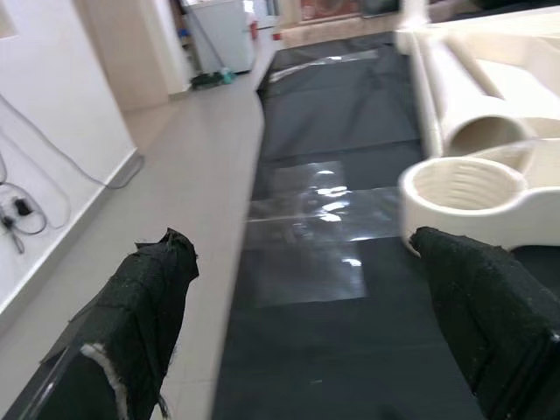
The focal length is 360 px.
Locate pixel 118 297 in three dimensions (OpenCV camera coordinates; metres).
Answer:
(-0.032, 0.016, 0.068)

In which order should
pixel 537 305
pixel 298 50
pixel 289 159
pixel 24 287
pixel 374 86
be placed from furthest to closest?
1. pixel 24 287
2. pixel 298 50
3. pixel 374 86
4. pixel 289 159
5. pixel 537 305

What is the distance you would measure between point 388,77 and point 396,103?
10.1cm

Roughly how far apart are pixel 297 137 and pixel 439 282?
284mm

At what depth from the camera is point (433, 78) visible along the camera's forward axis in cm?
36.9

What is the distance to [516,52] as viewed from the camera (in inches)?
16.53

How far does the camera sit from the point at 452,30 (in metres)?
0.511

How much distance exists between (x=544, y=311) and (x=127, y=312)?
7.3cm

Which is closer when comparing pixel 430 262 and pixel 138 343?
pixel 138 343

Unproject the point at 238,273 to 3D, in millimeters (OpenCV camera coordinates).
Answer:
(-28, 38, 219)

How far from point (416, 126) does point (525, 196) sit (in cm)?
16.9

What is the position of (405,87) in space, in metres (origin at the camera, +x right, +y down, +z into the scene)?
(0.144, -0.149, 0.430)

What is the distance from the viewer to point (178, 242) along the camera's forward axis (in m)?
0.095

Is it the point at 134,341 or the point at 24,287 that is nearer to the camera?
the point at 134,341

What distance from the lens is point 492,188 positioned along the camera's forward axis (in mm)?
207

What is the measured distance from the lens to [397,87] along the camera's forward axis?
434mm

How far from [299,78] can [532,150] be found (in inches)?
14.70

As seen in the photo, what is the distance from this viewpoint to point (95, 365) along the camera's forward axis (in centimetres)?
5.8

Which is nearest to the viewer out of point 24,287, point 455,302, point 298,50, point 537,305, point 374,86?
point 537,305

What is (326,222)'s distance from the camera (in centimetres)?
24.3

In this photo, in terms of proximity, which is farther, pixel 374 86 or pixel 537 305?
pixel 374 86

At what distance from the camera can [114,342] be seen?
6.0 centimetres

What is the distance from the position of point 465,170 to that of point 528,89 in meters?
0.224
